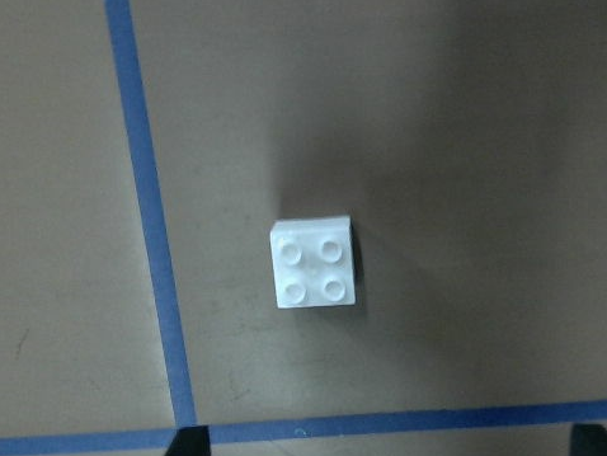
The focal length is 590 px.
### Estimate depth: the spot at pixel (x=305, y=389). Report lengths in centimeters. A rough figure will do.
27 cm

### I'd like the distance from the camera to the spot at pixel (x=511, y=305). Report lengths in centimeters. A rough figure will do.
25 cm

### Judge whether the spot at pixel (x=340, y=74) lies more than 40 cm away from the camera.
no

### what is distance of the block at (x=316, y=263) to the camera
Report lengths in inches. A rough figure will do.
9 in

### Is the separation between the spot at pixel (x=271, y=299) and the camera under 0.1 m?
no

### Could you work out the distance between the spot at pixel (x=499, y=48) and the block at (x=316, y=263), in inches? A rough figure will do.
4 in

